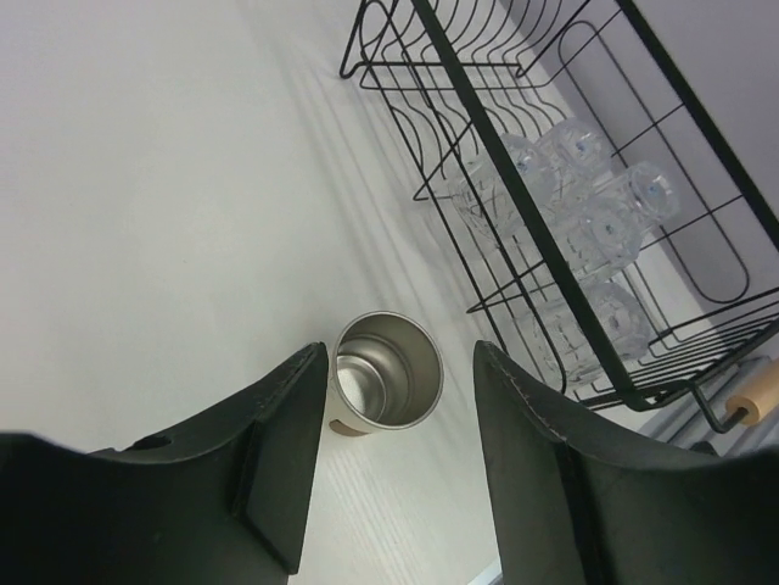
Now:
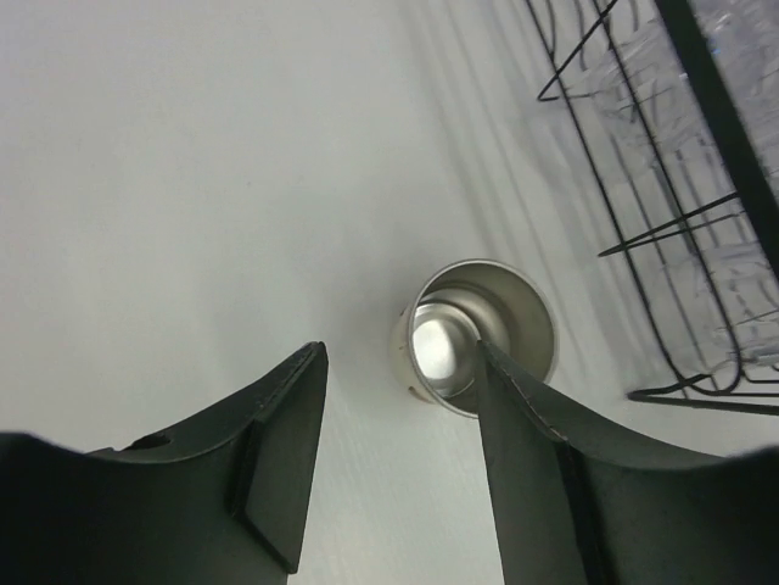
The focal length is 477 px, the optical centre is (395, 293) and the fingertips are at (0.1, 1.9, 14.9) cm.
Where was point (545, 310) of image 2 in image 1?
[435, 351]
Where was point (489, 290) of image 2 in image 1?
[389, 339]
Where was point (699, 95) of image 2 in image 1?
[513, 198]
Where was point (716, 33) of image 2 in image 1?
[526, 160]
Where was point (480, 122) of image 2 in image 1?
[370, 214]
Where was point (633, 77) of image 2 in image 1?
[478, 185]
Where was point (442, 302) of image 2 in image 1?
[349, 354]
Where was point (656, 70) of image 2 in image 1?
[493, 180]
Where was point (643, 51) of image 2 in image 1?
[483, 168]
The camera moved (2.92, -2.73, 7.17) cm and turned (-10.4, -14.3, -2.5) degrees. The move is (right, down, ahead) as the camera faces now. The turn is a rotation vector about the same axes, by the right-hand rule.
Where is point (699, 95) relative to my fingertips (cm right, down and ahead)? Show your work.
Same point in image 1: (513, 198)
Lens distortion: small, but the shift is too small to rely on once the turn is undone
Estimated depth ≈ 20.1 cm
Right of the camera ≈ 13.0 cm
Down from the camera ≈ -8.5 cm
From the fingertips = (right, down, depth) − fingertips = (13.0, -8.5, 20.1) − (0.1, 1.9, 14.9) = (12.9, -10.4, 5.2) cm
If I closed now, would that point be between the fingertips? no
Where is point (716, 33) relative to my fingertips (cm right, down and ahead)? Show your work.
Same point in image 1: (526, 160)
Lens distortion: small, but the shift is too small to rely on once the turn is undone
Estimated depth ≈ 25.4 cm
Right of the camera ≈ 17.3 cm
Down from the camera ≈ -14.0 cm
From the fingertips = (right, down, depth) − fingertips = (17.3, -14.0, 25.4) − (0.1, 1.9, 14.9) = (17.2, -15.9, 10.5) cm
If I closed now, would that point be between the fingertips? no
